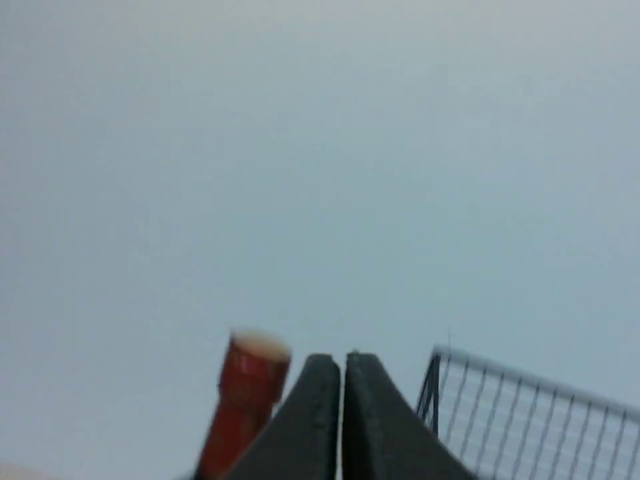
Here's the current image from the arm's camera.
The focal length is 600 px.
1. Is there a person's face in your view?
No, there isn't.
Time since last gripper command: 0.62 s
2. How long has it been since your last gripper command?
0.62 s
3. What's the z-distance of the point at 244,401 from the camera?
0.282 m
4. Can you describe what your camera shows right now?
Dark gripper fingers point up from the bottom edge against a plain pale blue-grey background, with a blurry reddish-brown cylindrical object to the left and a dark wire grid to the right.
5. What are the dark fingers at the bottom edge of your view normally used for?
Gripping and holding objects.
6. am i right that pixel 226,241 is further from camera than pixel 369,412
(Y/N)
Y
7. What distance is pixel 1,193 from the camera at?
0.578 m
